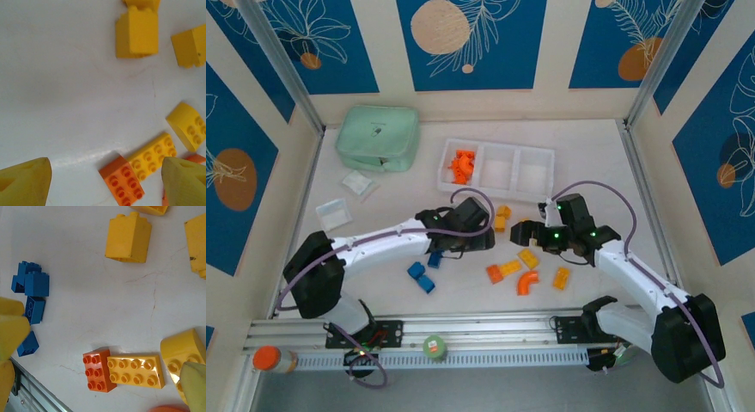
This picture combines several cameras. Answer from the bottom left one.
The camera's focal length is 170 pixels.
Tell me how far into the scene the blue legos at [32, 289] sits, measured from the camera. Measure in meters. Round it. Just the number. 0.29
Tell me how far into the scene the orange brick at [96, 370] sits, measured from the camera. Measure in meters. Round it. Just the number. 0.20
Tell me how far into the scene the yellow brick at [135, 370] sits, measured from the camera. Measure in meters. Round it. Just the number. 0.18
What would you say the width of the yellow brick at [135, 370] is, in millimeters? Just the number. 32
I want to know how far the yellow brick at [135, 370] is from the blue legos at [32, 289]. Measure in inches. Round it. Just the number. 8
